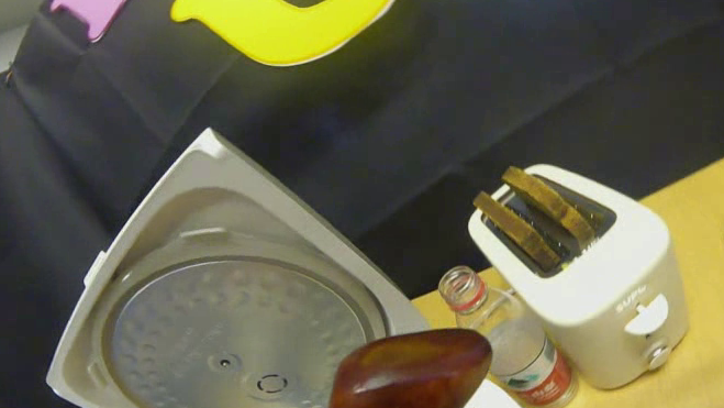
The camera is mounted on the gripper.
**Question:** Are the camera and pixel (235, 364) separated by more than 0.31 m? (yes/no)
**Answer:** No.

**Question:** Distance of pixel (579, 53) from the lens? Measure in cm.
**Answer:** Roughly 38.3 cm from the viewpoint.

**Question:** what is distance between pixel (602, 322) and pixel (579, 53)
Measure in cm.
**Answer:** Looks like 41.2 cm.

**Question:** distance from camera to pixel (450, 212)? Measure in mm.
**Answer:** Looks like 539 mm.

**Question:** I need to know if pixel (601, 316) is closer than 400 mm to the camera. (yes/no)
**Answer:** Yes.

